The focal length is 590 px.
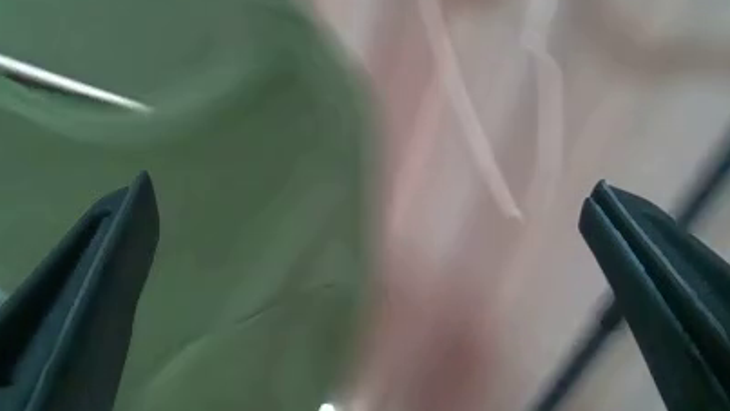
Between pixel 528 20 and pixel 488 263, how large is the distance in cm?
33.1

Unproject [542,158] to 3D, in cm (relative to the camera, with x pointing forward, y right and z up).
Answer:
(70.5, 20.6, 5.4)

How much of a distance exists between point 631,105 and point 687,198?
0.130m

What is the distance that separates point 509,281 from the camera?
821 mm

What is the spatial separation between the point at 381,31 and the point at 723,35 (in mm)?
337

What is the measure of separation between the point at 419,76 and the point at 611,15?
8.17 inches

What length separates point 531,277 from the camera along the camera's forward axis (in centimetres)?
80.4

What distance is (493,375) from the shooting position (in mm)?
932

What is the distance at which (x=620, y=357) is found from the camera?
0.817 m

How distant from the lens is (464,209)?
78.2cm

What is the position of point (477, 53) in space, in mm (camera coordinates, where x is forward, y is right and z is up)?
(664, 122, 167)

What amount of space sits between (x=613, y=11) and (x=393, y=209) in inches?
14.20

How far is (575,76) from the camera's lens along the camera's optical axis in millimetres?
643

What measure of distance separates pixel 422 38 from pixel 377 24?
55 millimetres

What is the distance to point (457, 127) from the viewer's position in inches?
28.39

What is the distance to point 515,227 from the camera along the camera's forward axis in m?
0.770

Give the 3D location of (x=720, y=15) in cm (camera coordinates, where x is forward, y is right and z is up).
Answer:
(56.5, 32.5, 17.4)

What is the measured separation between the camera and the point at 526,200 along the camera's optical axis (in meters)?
0.743
